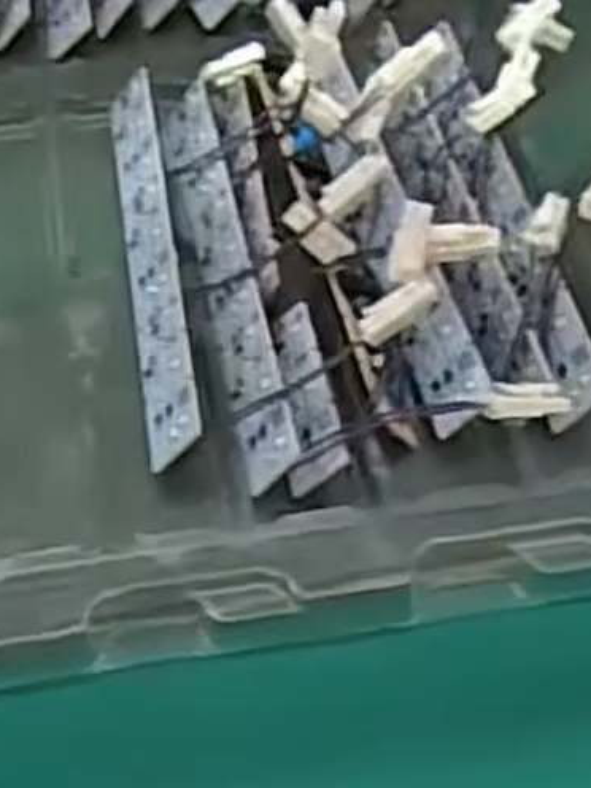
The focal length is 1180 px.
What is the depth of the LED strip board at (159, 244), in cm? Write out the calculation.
Opposite edges: (130, 77), (176, 460)
Physical span ≈ 14.1 cm
Span in the image = √((176 - 130)² + (460 - 77)²) = 386 px
Depth = focal length × physical span / span in the image = 1180 × 14.1 / 386 = 43.1 cm
